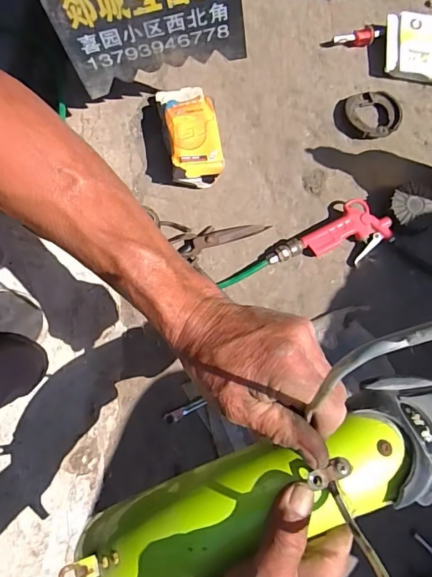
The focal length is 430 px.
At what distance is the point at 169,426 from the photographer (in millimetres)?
578

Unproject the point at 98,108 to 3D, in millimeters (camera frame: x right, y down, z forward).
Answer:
(-181, -279, 656)

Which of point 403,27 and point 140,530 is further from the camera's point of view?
point 403,27

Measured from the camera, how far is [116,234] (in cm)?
29.3

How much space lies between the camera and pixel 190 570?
0.301 meters

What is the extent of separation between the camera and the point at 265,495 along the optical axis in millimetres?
296

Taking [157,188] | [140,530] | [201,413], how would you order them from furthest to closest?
[157,188] > [201,413] > [140,530]

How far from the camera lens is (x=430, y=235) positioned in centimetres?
63.6

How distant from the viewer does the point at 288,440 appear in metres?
0.272

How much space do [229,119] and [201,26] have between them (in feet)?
0.625

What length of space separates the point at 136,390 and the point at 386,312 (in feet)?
1.198

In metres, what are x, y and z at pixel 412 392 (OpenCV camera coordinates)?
(0.148, 0.078, 0.330)

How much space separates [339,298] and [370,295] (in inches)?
1.71

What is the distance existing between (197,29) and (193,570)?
1.728ft

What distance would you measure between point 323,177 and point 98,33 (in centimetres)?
36.8

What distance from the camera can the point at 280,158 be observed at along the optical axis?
0.660 m

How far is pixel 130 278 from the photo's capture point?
296 mm

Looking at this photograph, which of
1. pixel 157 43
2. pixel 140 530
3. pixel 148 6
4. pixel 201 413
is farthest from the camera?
pixel 201 413

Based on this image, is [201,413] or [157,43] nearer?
[157,43]

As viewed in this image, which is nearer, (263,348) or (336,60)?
(263,348)

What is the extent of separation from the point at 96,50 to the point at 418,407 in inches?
19.30

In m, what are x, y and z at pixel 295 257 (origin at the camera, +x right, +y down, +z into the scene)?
(0.115, -0.046, 0.627)

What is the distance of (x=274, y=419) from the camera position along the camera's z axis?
0.896 feet
